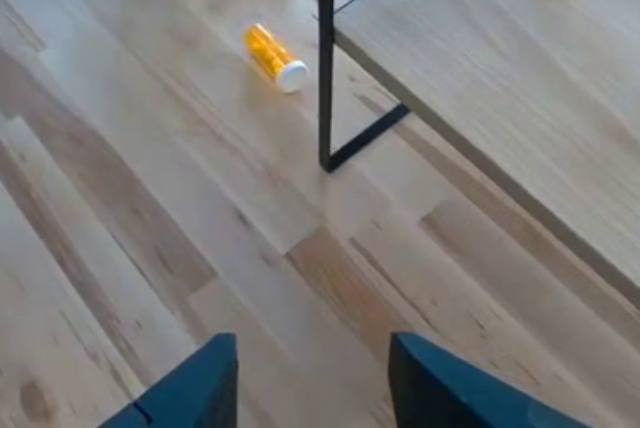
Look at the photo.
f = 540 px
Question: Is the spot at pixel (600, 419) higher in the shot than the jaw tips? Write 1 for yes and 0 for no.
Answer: 0

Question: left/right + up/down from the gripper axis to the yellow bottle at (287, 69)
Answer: 0.3 cm to the right, 4.7 cm up

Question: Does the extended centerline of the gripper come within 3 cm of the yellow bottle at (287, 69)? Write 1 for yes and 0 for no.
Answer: 0

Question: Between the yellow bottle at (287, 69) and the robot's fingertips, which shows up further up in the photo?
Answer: the yellow bottle at (287, 69)

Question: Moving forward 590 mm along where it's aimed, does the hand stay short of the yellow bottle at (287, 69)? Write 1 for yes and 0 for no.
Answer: 0

